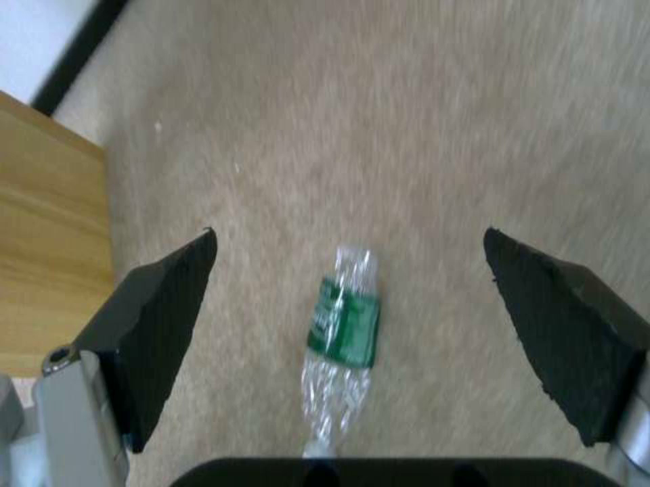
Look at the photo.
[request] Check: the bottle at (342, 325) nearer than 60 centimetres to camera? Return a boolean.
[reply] True
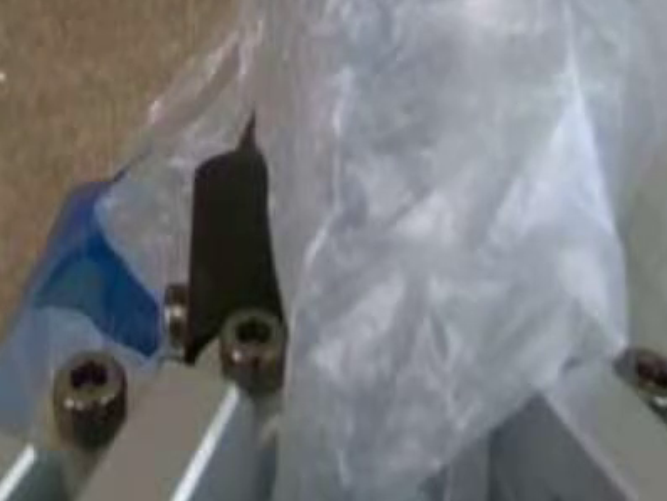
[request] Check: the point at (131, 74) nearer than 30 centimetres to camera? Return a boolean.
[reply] False
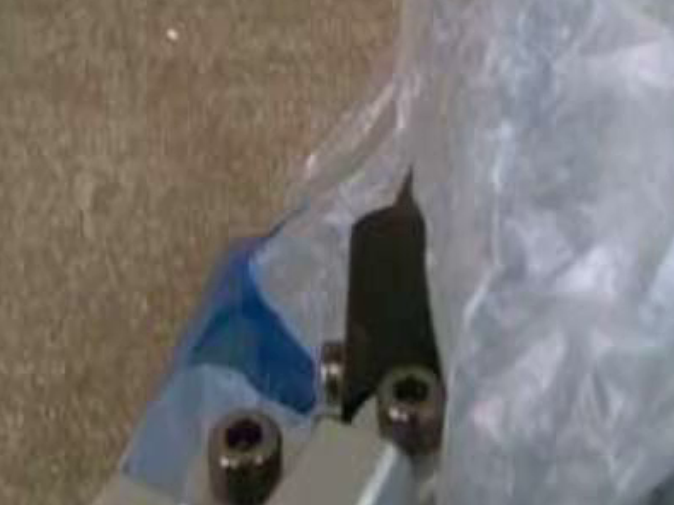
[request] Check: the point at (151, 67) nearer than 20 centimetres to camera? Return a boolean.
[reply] False
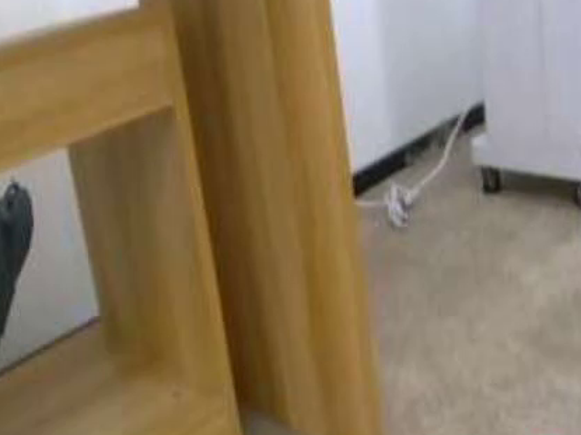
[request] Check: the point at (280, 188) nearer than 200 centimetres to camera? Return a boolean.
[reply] True
